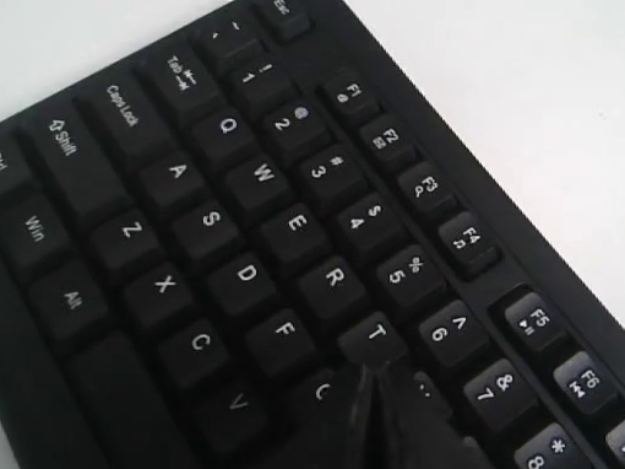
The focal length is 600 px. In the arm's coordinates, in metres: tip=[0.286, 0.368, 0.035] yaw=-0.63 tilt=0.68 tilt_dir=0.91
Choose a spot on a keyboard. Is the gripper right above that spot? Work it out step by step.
Keyboard: at (242, 214)
Spot straight below the gripper: (367, 445)
Offset right in the picture ≈ -0.035 m
Offset up in the picture ≈ 0.060 m
Picture right, in the arm's axes = (cos(yaw), sin(yaw)) = (cos(-0.63), sin(-0.63)) = (0.808, -0.589)
Picture up, in the arm's axes = (-sin(yaw), cos(yaw)) = (0.589, 0.808)
Move = offset right × picture right + offset up × picture up = -0.035 × (0.808, -0.589) + 0.060 × (0.589, 0.808) = (0.007, 0.069) m
Goal = tip + move = (0.286, 0.368) + (0.007, 0.069) = (0.293, 0.437) m
Distance to move = √(0.007² + 0.069²) = 0.069 m
Lined up (within 0.02 m)? 0.069 ≥ 0.02, so no
